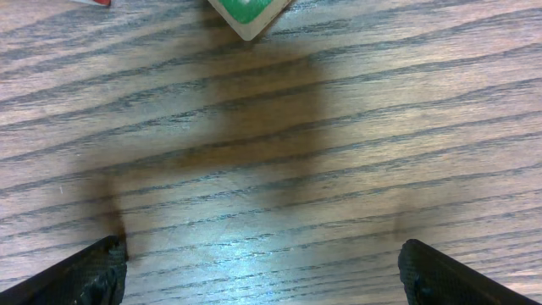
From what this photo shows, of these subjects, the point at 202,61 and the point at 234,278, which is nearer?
the point at 202,61

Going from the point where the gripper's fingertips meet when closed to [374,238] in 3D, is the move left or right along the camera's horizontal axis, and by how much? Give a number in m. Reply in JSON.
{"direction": "right", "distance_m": 0.040}

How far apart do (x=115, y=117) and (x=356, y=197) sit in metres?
0.084

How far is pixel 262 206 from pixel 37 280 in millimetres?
62

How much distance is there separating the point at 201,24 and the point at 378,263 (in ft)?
0.344

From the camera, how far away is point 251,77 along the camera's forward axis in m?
0.083

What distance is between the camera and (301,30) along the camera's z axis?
80mm

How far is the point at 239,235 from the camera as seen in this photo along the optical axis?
0.099 meters

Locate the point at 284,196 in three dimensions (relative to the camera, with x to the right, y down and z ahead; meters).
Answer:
(0.005, 0.016, 0.095)

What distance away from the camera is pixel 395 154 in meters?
0.093

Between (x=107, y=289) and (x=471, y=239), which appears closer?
(x=107, y=289)

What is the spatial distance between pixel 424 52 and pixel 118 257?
118 millimetres

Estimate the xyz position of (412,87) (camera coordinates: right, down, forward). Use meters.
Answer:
(0.046, -0.020, 0.087)

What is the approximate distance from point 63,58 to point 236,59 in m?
0.050

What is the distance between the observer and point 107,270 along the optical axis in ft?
0.277

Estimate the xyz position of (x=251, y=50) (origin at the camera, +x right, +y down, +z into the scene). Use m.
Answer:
(-0.005, -0.030, 0.081)

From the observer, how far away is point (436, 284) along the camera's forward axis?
0.249ft

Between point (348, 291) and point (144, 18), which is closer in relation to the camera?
point (144, 18)

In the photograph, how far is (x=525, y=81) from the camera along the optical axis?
8.8 centimetres

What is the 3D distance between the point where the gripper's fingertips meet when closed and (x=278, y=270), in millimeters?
15

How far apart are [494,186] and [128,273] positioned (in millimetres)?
138

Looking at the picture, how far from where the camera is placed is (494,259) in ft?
0.359

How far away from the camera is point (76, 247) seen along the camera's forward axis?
0.317 ft

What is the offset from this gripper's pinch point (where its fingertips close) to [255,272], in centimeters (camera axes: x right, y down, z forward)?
(-0.5, 1.1, 1.0)

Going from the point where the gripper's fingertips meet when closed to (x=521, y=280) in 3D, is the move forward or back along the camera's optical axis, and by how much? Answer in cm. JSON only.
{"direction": "forward", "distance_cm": 1.9}
